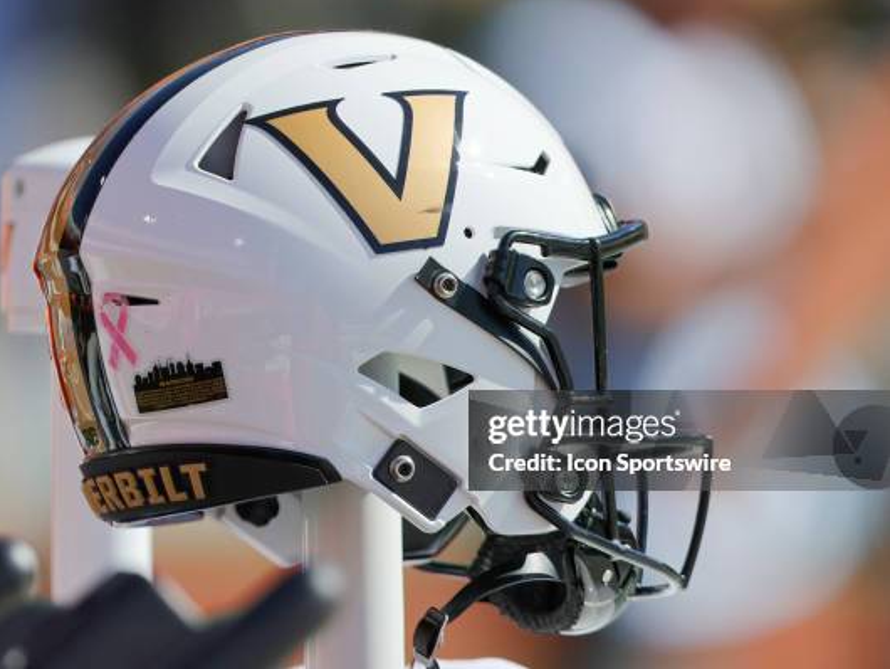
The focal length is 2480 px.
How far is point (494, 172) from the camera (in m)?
1.177
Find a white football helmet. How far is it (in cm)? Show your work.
Location: (335, 305)
Endpoints: (103, 133), (687, 567)
Span in pixels = √((687 − 103)² + (567 − 133)²) = 728 px
True span ≈ 34.0 cm
Distance = focal length × true span ÷ span in pixels = 2480 × 34.0 ÷ 728 = 115.8 cm
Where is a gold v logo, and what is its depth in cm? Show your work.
Location: (370, 179)
Endpoints: (249, 120), (454, 194)
Span in pixels = √((454 − 249)² + (194 − 120)²) = 218 px
True span ≈ 10.1 cm
Distance = focal length × true span ÷ span in pixels = 2480 × 10.1 ÷ 218 = 114.9 cm
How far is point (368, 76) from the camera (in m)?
1.184
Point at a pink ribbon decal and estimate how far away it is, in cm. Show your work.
Location: (118, 330)
Endpoints: (111, 293), (118, 365)
Span in pixels = √((118 − 111)² + (365 − 293)²) = 72 px
True span ≈ 3.4 cm
Distance = focal length × true span ÷ span in pixels = 2480 × 3.4 ÷ 72 = 117.1 cm
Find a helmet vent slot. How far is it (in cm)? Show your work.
Location: (415, 377)
Endpoints: (360, 367), (467, 385)
Span in pixels = √((467 − 360)² + (385 − 367)²) = 109 px
True span ≈ 5.7 cm
Distance = focal length × true span ÷ span in pixels = 2480 × 5.7 ÷ 109 = 129.7 cm
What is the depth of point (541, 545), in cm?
124.9
